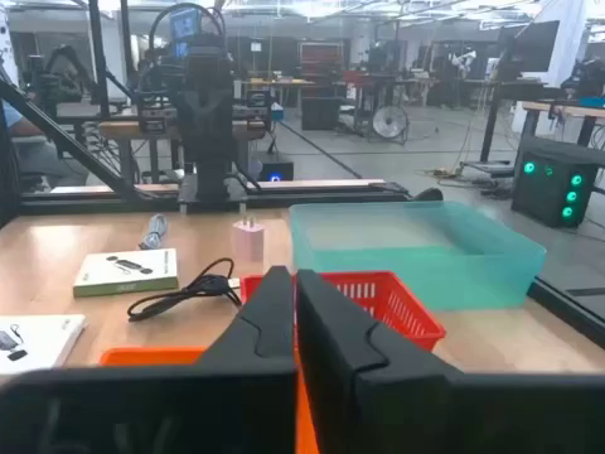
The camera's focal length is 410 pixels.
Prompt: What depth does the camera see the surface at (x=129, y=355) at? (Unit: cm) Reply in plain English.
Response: Seen from the camera, the surface at (x=129, y=355) lies at a depth of 27.8 cm.

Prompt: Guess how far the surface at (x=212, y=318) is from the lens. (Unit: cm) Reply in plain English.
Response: Looking through the camera, the surface at (x=212, y=318) is about 42.1 cm away.

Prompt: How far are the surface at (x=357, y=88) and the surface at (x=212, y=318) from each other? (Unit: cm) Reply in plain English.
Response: The 3D distance between the surface at (x=357, y=88) and the surface at (x=212, y=318) comes to 441.8 cm.

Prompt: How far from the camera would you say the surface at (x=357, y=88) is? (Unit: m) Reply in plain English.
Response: The estimated depth of the surface at (x=357, y=88) from the camera is 4.490 m.

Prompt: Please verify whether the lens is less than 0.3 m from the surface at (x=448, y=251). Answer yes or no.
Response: No.

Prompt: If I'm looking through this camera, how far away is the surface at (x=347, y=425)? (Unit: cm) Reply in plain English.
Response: Relative to the camera, the surface at (x=347, y=425) sits at a depth of 6.6 cm.

